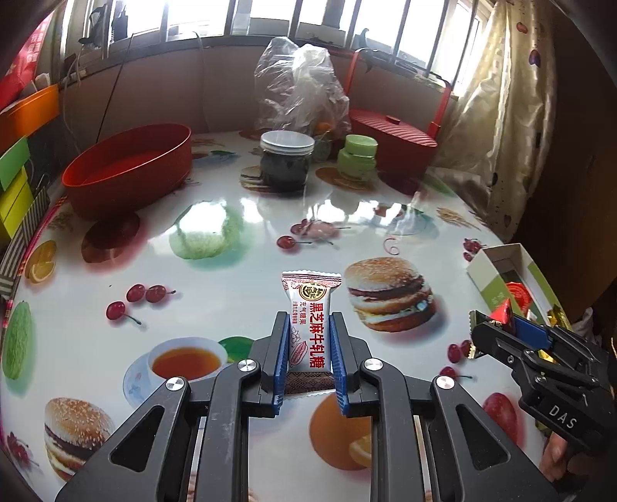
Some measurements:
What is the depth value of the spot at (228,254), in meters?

0.210

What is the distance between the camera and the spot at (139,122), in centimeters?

34.9

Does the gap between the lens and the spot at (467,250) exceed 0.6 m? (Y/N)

N

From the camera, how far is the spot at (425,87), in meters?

0.497

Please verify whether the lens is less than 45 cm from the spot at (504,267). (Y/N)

Y

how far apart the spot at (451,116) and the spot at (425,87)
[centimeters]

15.8

